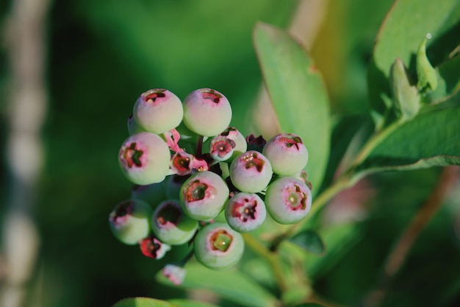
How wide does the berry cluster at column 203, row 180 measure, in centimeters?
3.4
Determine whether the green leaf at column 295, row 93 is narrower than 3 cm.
yes
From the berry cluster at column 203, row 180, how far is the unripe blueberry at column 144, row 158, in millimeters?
11
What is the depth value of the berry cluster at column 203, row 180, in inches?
5.5
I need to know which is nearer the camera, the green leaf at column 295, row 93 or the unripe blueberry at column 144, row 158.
unripe blueberry
